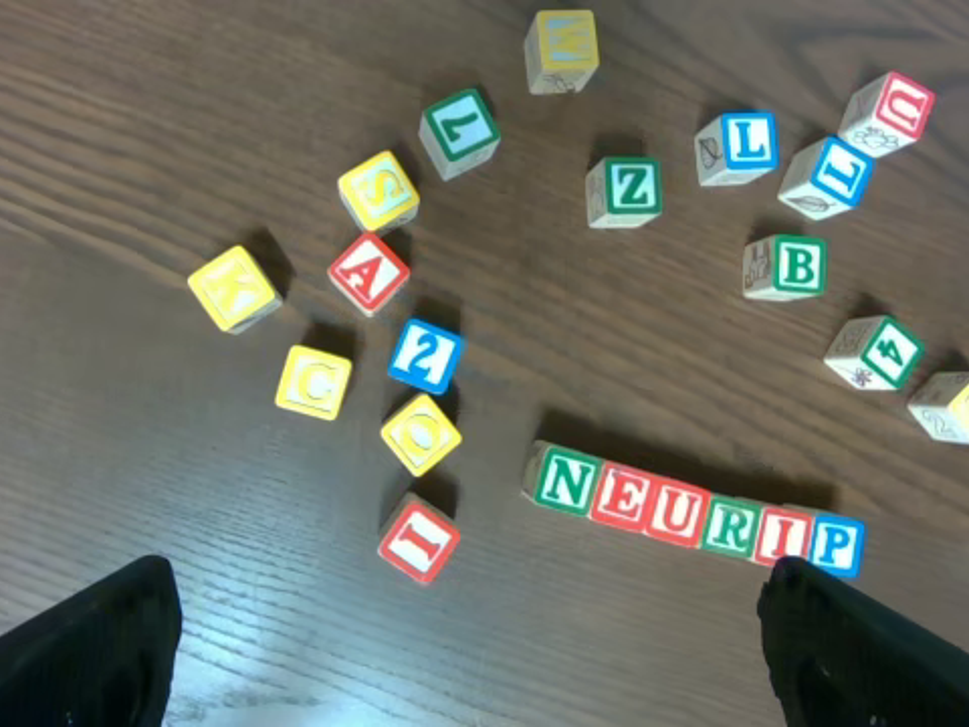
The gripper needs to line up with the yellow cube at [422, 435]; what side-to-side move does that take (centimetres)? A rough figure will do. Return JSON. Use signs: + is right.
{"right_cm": -2}
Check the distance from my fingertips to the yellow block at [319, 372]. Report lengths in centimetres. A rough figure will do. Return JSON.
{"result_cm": 23}
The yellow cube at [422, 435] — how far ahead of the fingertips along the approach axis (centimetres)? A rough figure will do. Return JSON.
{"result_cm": 20}
